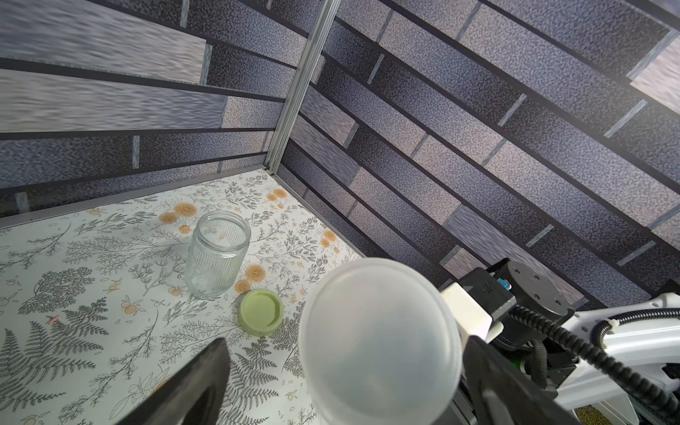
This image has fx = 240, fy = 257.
How long is the wide ribbed jar physically, in centimeters?
=> I make the wide ribbed jar about 13.9 centimeters.
How much is the width of the pale green lid, in centimeters?
=> roughly 7.8 centimeters
Quick one: depth of the pale green lid, in centimeters?
=> Somewhere near 43.5 centimeters.
Estimate depth: the wide ribbed jar. [centimeters]
=> The wide ribbed jar sits about 34.9 centimeters away.
